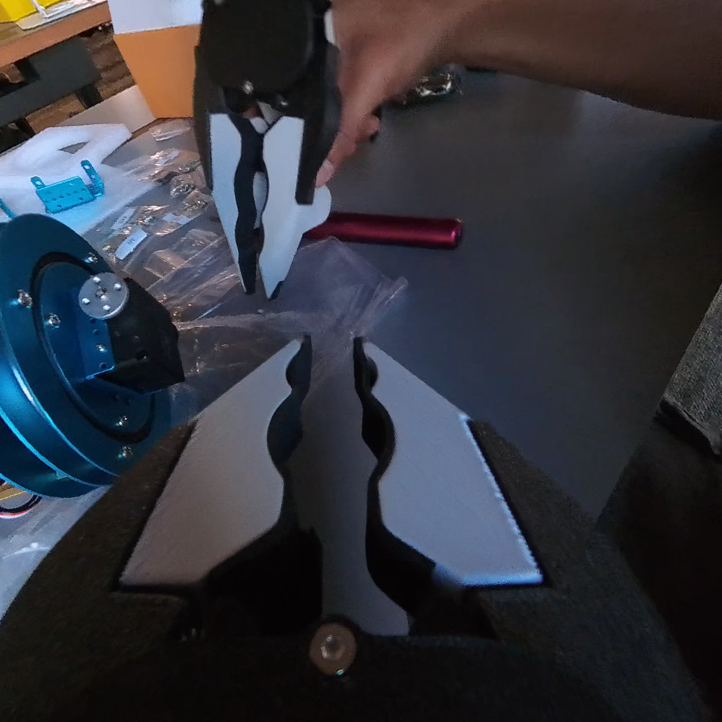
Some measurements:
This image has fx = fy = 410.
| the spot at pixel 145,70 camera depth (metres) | 0.474 |
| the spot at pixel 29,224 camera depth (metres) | 0.157 |
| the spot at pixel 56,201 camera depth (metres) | 0.387 |
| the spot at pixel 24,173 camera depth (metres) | 0.425 |
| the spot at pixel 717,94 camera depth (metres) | 0.270 |
